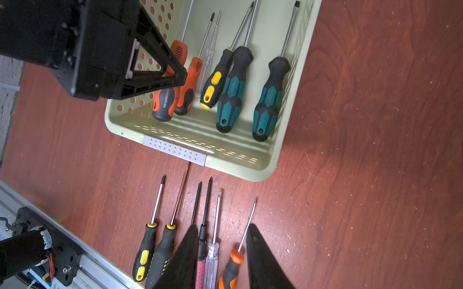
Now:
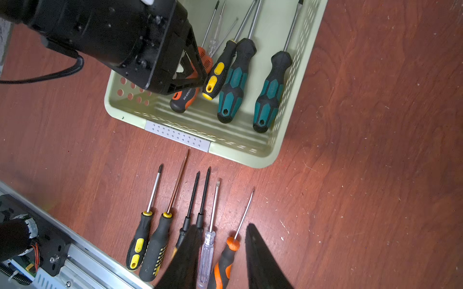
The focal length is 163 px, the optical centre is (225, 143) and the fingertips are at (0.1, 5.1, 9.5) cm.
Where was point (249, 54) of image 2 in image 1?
[246, 62]
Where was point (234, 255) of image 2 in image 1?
[239, 268]
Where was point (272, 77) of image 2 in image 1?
[270, 83]
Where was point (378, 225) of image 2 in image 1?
[394, 237]
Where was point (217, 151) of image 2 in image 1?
[214, 165]
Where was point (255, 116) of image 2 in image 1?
[254, 125]
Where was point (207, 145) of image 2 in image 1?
[203, 159]
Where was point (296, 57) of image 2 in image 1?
[294, 61]
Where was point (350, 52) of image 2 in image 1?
[353, 52]
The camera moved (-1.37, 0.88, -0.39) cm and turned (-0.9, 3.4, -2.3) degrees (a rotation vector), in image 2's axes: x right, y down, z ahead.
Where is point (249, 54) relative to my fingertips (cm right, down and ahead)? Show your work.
Same point in image 1: (246, 62)
Lens distortion: small
Corrected for the turn = (246, 62) rotated by (0.9, -3.4, 2.3) degrees = (240, 60)
Disparity in x = 240 − 249 = -9 px, too small to triangulate
Estimated depth ≈ 22.3 cm
Right of the camera ≈ 3.2 cm
Down from the camera ≈ -11.4 cm
Offset = (right, down, depth) − fingertips = (3.2, -11.4, 22.3) − (0.1, 5.1, 9.5) = (3.1, -16.5, 12.8) cm
Between the fingers? no
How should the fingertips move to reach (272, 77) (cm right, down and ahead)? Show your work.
Same point in image 1: (270, 83)
Lens distortion: small
Corrected for the turn = (270, 83) rotated by (0.9, -3.4, 2.3) degrees = (262, 83)
Disparity in x = 262 − 272 = -10 px
Pixels from centre = 262 − 225 = 37 px
Depth = (focal length × move right − pixels from centre × move ahead) / disparity = (163 × (-1.37) − 37 × (-0.39)) / (-10) = (-223.31 − (-14.43)) / (-10) = -208.88 / (-10) = 20.9 cm
Right of the camera ≈ 6.0 cm
Down from the camera ≈ -7.9 cm
Offset = (right, down, depth) − fingertips = (6.0, -7.9, 20.9) − (0.1, 5.1, 9.5) = (5.9, -13.0, 11.4) cm
Between the fingers? no
